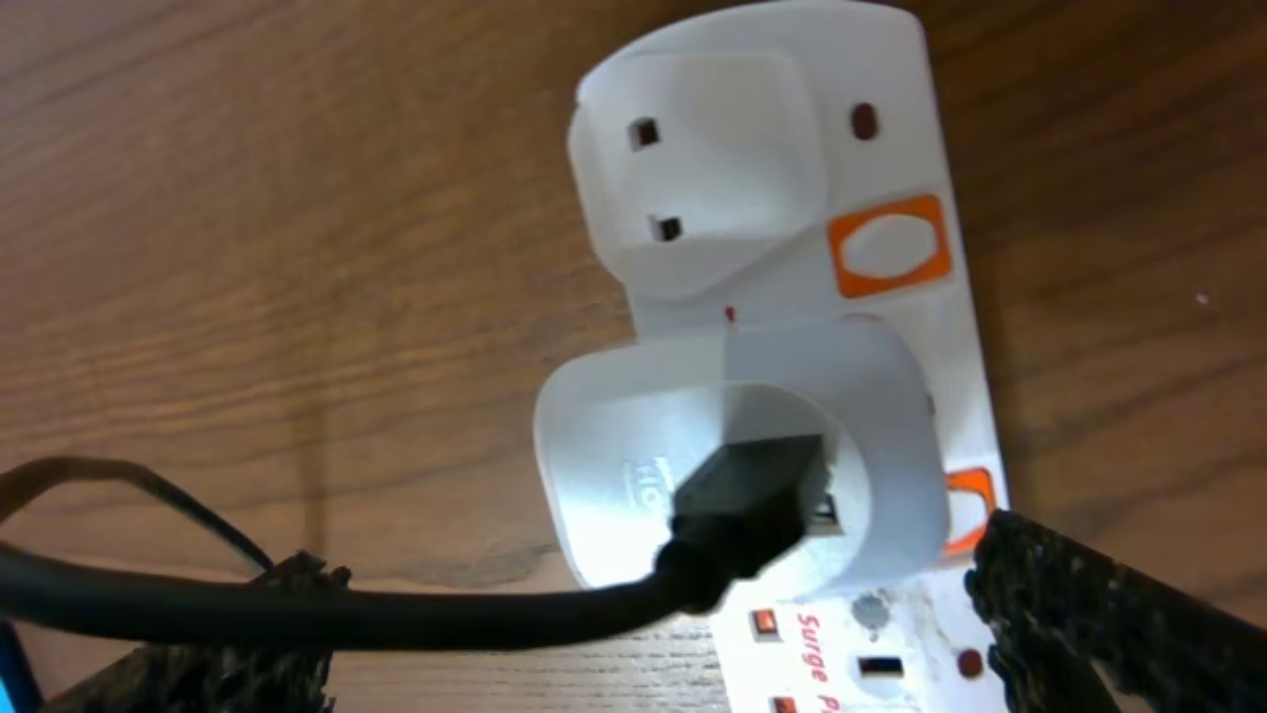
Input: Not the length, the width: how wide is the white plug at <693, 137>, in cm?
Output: about 4.6 centimeters
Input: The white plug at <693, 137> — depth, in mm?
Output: about 123 millimeters
